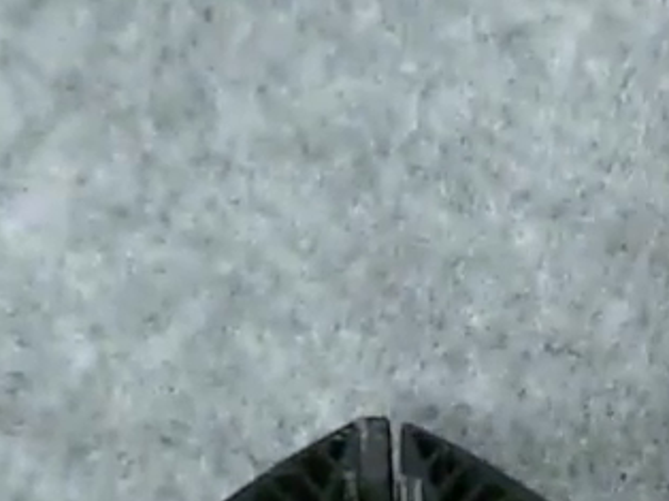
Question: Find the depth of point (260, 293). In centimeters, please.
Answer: Around 13.6 centimeters.

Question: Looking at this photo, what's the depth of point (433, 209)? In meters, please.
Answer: Roughly 0.138 meters from the viewpoint.

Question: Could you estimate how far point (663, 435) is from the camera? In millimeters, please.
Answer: Its depth is about 135 millimeters.

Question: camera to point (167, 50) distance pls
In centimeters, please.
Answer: About 14.0 centimeters.

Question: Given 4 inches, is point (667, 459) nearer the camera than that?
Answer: no

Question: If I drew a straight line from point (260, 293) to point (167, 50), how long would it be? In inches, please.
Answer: Roughly 1.4 inches in a straight line.

